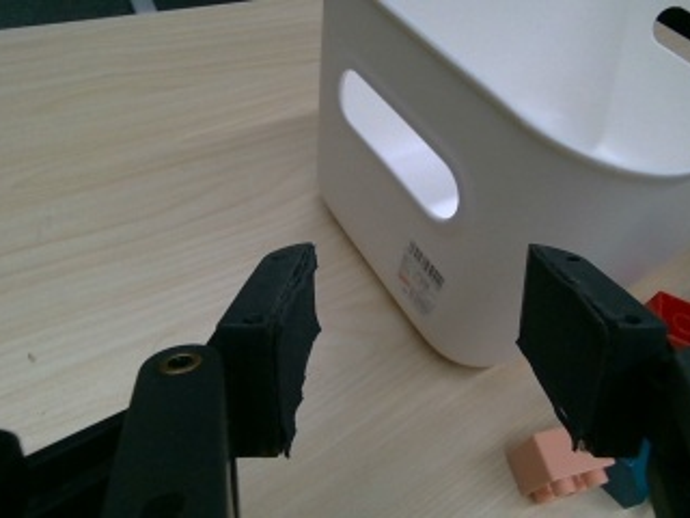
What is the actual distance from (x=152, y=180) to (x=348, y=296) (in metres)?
0.147

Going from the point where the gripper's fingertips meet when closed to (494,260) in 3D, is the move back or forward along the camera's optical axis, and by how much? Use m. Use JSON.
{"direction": "forward", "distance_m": 0.058}

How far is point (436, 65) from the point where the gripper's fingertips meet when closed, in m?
0.081

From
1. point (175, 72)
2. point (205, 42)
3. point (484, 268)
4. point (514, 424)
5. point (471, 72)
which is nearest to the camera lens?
point (471, 72)

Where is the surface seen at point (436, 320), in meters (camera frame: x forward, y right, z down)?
(0.217, 0.043, 0.029)

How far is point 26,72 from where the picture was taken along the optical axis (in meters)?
0.355

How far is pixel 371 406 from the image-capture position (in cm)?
22.6

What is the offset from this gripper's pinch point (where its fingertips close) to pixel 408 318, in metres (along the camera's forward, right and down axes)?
(0.135, 0.016, 0.024)

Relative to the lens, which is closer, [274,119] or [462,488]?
[462,488]

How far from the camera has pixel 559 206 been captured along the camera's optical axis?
13.6cm

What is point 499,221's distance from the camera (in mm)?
157

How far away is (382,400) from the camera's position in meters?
0.228

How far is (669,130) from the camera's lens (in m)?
0.319

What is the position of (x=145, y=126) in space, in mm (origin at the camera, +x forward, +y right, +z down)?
(333, -136, -91)

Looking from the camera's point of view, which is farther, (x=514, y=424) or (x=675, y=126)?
(x=675, y=126)

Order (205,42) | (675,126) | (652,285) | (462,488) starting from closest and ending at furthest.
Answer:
(462,488) < (652,285) < (675,126) < (205,42)

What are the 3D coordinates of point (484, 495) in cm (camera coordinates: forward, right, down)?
(20.5, 6.3, 10.6)

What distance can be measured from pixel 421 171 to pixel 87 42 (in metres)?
0.288

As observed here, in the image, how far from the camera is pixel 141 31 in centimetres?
40.6

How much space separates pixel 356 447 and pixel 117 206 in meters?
0.197

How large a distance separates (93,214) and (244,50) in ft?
0.671

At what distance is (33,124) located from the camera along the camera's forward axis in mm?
323

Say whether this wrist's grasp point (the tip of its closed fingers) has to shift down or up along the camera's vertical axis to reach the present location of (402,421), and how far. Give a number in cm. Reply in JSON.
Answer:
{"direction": "down", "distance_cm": 7.0}

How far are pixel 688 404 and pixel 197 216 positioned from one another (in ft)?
0.882

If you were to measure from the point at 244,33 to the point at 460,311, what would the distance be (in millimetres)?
345

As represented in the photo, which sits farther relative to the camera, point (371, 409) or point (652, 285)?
point (652, 285)

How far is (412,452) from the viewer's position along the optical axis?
21.4 cm
